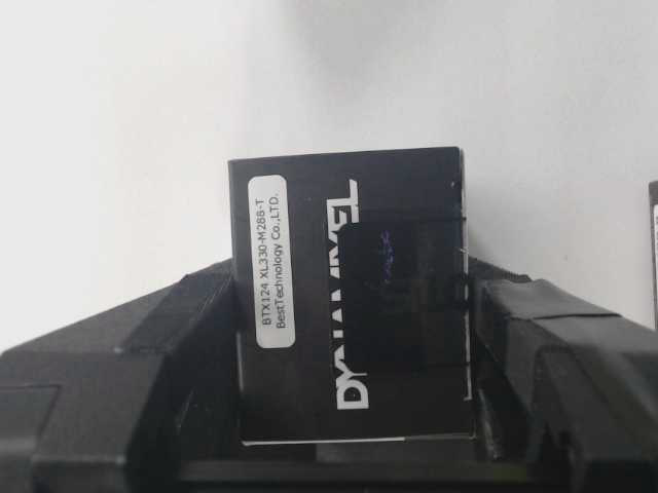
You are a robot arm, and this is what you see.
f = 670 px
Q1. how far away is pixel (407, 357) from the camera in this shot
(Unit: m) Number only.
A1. 0.136

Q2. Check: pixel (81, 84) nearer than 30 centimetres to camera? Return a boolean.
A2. True

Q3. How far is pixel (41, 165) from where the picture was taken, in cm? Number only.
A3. 20.4

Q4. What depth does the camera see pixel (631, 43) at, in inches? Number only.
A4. 7.0

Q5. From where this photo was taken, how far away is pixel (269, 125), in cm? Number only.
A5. 19.4

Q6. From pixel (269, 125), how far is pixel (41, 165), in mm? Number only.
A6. 72

